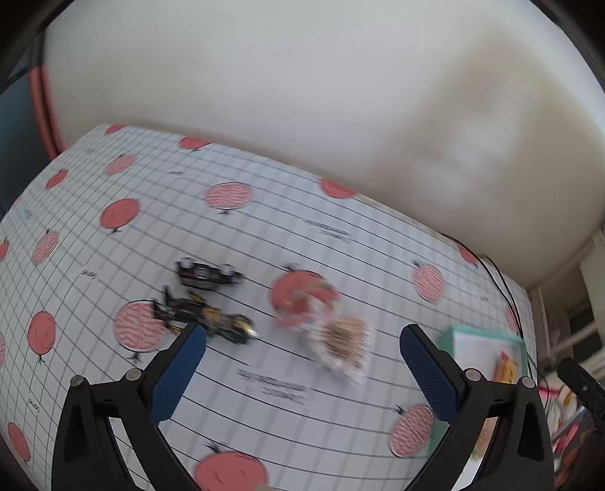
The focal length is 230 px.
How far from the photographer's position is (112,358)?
168 mm

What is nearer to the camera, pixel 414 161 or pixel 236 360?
pixel 236 360

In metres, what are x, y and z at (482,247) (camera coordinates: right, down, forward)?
(0.430, -0.027, 0.429)

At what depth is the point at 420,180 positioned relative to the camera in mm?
391

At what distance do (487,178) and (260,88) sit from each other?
1.544 ft

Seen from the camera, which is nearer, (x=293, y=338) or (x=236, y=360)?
(x=236, y=360)

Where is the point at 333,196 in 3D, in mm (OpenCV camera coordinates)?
(52, -102, 364)

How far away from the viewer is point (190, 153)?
0.360 metres

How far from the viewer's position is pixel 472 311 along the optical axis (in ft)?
0.990

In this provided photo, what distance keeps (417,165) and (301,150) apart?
230 mm

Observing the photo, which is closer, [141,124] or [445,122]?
[445,122]

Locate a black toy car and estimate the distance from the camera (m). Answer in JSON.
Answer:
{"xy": [206, 275], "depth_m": 0.218}

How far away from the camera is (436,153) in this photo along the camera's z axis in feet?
1.108

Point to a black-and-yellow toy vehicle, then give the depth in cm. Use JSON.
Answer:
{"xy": [208, 319], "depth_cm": 19.4}

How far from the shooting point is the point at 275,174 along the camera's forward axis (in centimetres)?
36.6

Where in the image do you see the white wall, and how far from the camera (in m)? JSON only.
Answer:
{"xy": [303, 94], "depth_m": 0.343}

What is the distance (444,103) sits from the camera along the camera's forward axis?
265mm

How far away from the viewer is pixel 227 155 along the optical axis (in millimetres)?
374

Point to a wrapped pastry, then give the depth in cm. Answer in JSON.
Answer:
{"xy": [342, 346], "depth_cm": 20.6}

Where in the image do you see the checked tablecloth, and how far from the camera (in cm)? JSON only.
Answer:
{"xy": [265, 242], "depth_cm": 29.0}

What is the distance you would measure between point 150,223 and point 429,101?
469 mm

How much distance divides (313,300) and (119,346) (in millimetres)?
218
